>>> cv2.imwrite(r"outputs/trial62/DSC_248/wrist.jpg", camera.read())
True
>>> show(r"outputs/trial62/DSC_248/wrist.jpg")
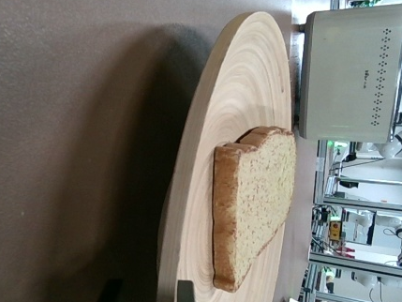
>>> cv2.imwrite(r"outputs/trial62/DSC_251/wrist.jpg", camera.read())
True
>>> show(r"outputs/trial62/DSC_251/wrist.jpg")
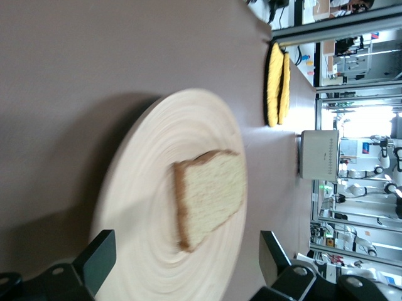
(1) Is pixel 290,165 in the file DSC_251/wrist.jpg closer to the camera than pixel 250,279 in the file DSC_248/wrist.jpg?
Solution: no
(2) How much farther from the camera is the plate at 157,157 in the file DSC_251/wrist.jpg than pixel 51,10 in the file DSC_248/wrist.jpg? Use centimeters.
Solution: 13.0 cm
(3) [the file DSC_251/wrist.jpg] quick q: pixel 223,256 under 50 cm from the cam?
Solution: yes
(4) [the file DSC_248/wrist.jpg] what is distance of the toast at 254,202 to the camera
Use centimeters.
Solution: ~29.9 cm
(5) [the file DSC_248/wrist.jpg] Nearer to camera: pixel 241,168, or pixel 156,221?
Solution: pixel 156,221
